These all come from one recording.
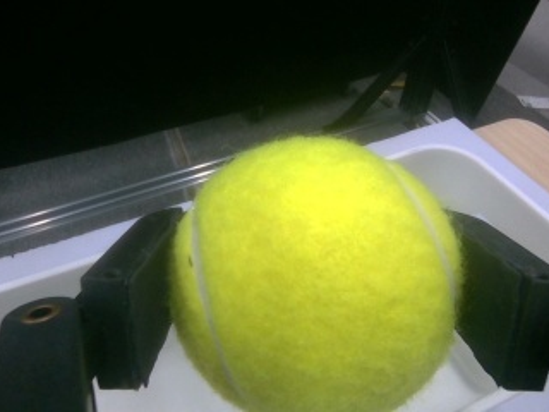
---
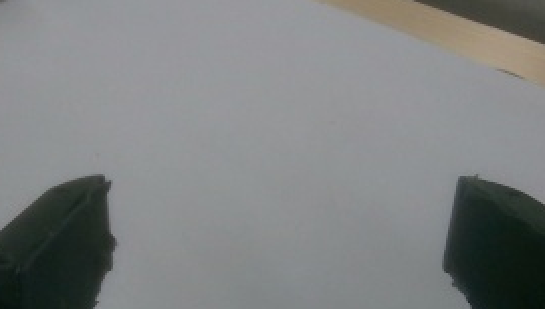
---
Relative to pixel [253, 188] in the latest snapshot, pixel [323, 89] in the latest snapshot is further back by 0.06 metres.
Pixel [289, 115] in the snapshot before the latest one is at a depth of 1.47 metres.
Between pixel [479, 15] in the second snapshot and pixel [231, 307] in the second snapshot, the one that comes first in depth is pixel [231, 307] in the second snapshot.
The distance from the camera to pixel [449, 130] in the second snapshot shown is 0.28 metres.
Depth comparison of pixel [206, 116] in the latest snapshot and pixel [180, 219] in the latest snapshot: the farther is pixel [206, 116] in the latest snapshot.
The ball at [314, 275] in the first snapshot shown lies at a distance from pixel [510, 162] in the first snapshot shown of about 0.31 metres.
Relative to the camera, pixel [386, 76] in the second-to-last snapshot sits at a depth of 1.28 metres.
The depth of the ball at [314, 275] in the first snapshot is 0.07 metres.
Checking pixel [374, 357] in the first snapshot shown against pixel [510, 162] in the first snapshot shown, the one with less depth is pixel [374, 357] in the first snapshot shown.
